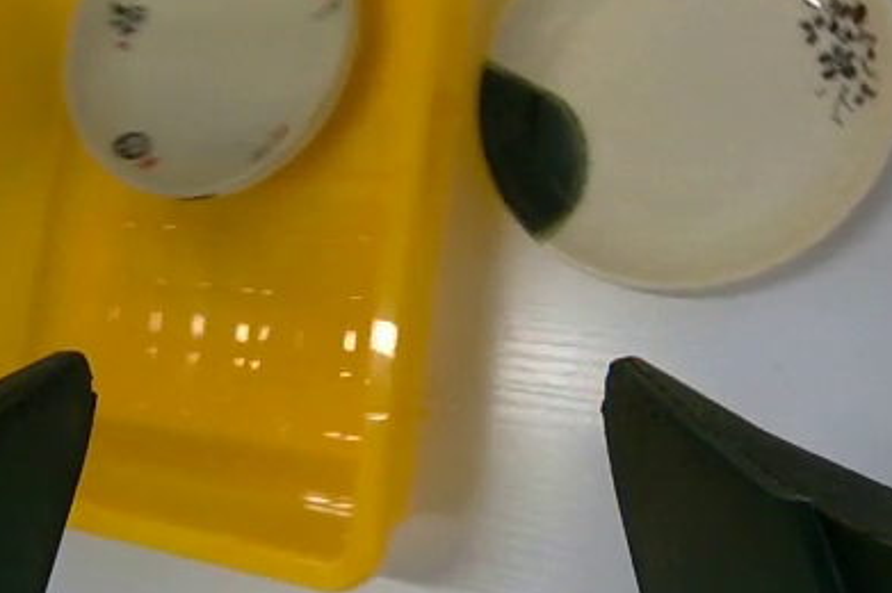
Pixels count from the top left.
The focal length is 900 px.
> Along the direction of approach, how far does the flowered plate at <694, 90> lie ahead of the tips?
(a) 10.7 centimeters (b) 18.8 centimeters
b
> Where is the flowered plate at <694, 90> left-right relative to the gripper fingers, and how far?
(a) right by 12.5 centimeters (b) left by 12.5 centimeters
a
